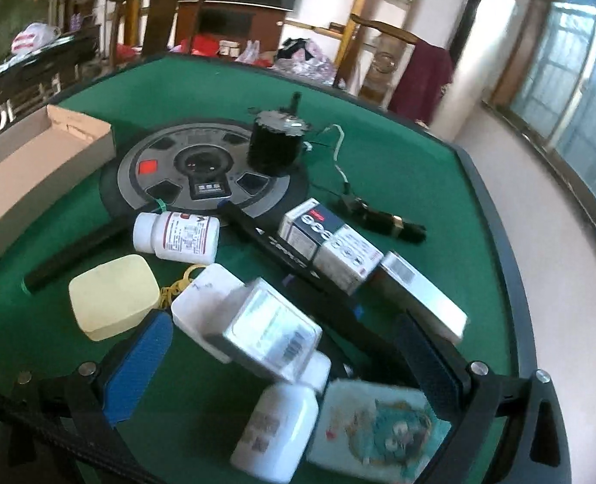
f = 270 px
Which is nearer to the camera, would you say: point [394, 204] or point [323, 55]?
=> point [394, 204]
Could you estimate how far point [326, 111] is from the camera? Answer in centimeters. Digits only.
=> 44.6
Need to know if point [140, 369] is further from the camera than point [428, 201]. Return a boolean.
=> false
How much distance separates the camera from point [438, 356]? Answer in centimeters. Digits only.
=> 7.2
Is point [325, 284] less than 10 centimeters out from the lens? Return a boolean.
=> false
